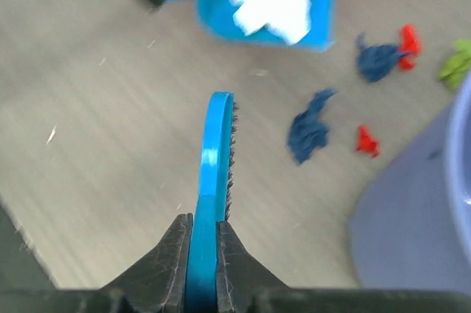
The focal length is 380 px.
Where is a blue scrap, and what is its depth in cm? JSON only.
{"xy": [307, 132], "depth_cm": 46.9}
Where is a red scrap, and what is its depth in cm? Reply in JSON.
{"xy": [411, 44], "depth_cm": 51.6}
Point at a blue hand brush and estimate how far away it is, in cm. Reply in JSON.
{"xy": [215, 158], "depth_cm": 15.5}
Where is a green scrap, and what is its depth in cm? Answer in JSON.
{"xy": [459, 62], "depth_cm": 48.6}
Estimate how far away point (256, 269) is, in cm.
9.1
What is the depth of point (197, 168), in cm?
48.7
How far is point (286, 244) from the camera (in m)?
0.457
